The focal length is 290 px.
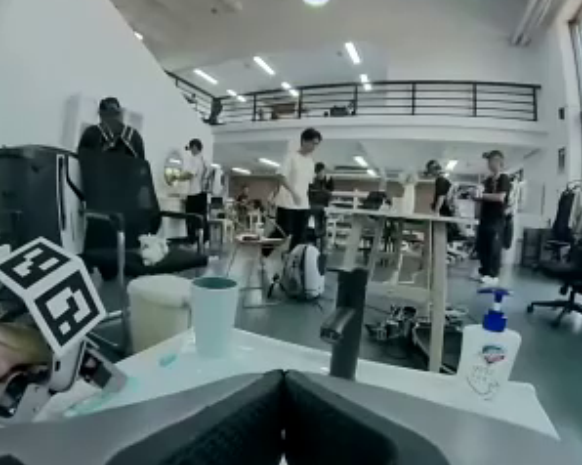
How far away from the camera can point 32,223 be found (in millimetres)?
1596

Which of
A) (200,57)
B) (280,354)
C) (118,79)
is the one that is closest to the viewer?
(280,354)

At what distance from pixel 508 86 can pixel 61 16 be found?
684.4 centimetres

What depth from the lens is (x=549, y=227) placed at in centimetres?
405.1

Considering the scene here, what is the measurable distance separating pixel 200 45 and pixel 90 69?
4.518 meters

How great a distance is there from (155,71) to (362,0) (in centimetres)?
436.2

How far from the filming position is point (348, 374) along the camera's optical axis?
411mm

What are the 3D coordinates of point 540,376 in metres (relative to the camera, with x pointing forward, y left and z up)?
(1.143, -1.257, -0.726)

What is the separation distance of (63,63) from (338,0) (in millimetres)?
5348

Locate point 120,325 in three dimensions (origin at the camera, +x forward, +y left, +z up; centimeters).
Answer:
(144.1, 93.1, -50.7)

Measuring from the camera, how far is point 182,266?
1.336 metres

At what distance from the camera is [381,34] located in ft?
16.668

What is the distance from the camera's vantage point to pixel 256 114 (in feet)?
22.391

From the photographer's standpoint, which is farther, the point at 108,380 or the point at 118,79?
the point at 118,79

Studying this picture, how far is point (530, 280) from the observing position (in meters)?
3.270

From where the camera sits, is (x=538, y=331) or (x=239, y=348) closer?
(x=239, y=348)

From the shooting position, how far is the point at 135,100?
3.493 m

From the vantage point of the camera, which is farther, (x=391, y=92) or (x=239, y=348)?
(x=391, y=92)

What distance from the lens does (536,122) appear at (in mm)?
4191

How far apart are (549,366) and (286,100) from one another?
679.6 centimetres

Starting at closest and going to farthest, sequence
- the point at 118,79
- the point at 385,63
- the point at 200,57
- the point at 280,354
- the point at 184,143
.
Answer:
1. the point at 280,354
2. the point at 118,79
3. the point at 184,143
4. the point at 385,63
5. the point at 200,57

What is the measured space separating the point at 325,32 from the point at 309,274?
5575 mm

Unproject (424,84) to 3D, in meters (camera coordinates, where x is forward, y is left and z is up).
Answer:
(5.025, -2.559, 2.822)
